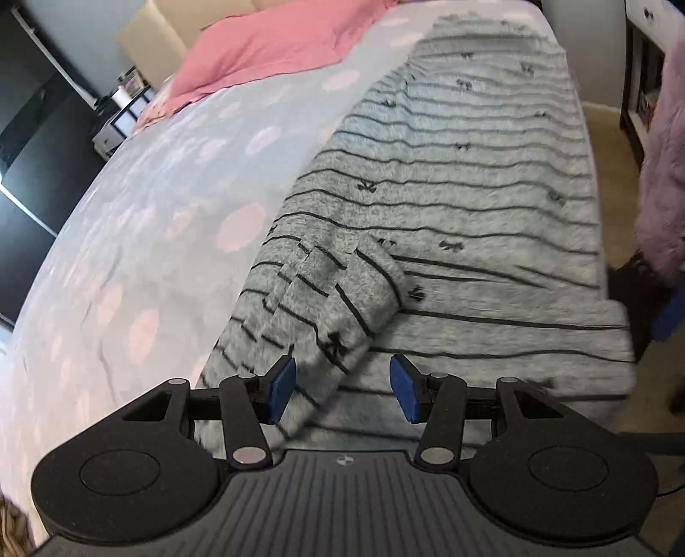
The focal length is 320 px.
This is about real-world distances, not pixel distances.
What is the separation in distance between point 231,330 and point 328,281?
0.287 feet

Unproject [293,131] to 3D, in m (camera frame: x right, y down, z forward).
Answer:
(-0.072, -0.222, 0.418)

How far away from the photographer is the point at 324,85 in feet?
1.558

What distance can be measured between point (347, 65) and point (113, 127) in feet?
5.027

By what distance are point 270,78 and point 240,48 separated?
0.709 feet

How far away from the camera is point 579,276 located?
0.579ft

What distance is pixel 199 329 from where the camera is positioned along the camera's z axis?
28.9 cm

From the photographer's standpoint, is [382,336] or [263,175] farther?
[263,175]

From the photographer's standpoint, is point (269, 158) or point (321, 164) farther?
point (269, 158)

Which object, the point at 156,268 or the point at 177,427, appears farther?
the point at 156,268

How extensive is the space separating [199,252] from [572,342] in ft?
1.239

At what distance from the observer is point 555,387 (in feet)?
0.496

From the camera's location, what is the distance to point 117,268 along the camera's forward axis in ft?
1.492

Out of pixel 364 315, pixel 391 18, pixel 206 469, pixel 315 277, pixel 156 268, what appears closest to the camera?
pixel 206 469

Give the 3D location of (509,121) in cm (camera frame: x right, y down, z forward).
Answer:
(16.8, -16.7, 26.2)

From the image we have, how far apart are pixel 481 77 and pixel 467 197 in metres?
0.206

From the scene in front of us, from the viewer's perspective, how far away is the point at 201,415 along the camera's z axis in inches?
3.36

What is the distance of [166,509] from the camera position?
0.135 feet

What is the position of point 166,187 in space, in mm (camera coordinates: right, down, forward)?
(-340, -188, 525)

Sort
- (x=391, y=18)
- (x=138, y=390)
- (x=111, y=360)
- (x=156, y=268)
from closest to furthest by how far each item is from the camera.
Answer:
1. (x=138, y=390)
2. (x=111, y=360)
3. (x=156, y=268)
4. (x=391, y=18)

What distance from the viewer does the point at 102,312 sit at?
1.337 feet

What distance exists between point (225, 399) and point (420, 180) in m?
0.247

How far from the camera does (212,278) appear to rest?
318 millimetres
